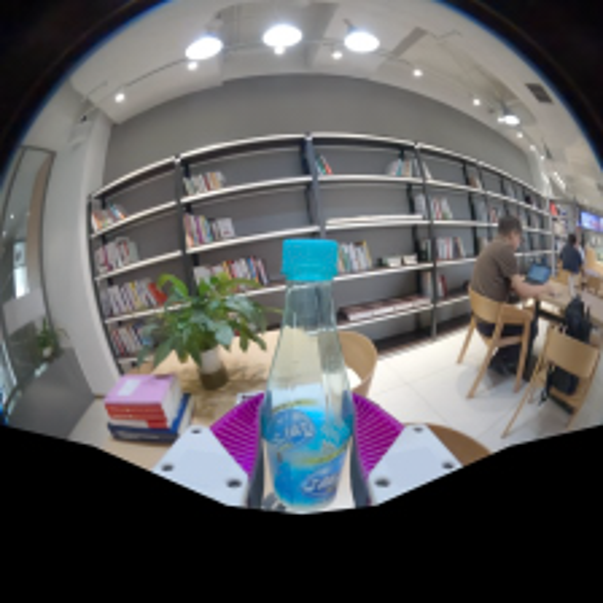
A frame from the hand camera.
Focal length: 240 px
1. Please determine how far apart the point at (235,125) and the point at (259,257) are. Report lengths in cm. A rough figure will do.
135 cm
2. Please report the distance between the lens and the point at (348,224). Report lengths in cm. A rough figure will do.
178 cm
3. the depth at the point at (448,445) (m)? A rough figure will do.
0.35 m
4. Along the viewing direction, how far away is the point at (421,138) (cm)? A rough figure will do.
197 cm
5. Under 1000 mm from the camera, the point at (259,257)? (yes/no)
no
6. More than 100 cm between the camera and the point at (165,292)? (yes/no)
yes
